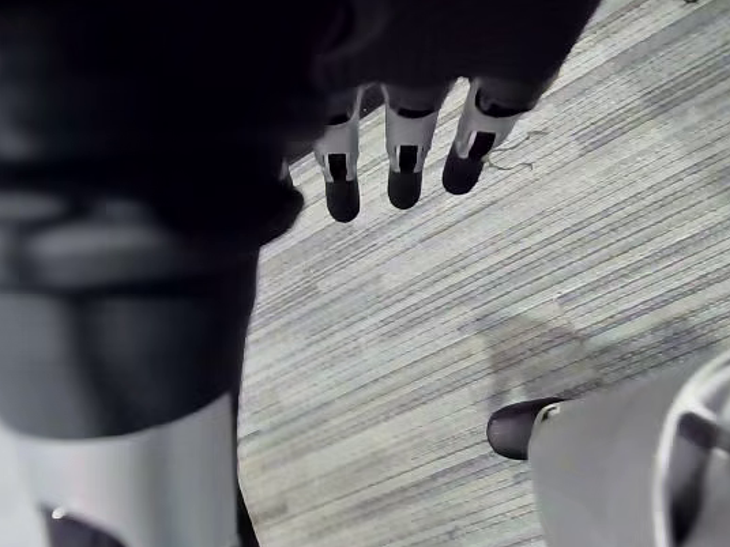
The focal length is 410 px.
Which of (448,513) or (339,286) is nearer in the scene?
(448,513)

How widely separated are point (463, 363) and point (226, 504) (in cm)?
51.0

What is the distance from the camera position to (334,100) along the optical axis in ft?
0.218

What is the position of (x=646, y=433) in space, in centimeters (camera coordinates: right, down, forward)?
(14.2, 8.1, 20.6)

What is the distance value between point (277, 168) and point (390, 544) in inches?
25.80

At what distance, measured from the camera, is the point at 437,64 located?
7.0 cm

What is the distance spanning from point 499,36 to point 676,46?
675 millimetres

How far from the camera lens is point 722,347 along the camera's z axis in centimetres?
48.7

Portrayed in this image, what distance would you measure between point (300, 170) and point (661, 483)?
0.667 metres

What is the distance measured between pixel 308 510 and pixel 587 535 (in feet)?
1.648

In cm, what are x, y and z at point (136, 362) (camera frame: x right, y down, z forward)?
(-4.3, 1.7, 7.6)

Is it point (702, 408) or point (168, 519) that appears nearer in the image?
point (168, 519)

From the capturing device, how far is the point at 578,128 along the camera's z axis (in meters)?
0.578

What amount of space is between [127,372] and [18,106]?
4.7 cm

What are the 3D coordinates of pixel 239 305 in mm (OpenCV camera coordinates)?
(-26, 7, 83)

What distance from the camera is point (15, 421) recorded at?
0.077 meters

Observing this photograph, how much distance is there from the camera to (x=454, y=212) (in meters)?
0.623

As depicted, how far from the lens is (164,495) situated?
0.298 ft

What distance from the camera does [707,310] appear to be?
497 millimetres

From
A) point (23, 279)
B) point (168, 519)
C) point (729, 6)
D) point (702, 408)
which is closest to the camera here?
point (23, 279)

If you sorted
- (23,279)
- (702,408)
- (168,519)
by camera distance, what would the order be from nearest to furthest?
(23,279)
(168,519)
(702,408)

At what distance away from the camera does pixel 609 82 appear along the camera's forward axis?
1.883ft

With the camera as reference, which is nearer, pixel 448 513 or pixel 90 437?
pixel 90 437
